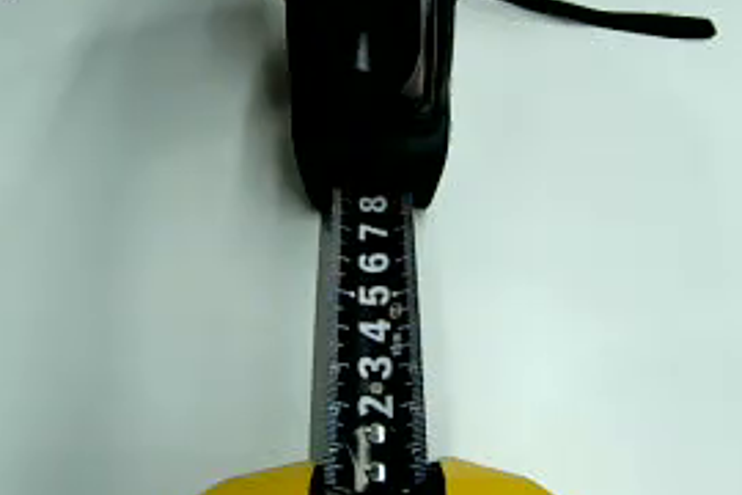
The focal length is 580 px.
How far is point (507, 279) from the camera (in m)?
0.168
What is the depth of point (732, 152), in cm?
20.3
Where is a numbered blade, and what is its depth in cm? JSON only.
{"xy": [375, 419], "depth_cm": 12.4}
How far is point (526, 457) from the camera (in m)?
0.134
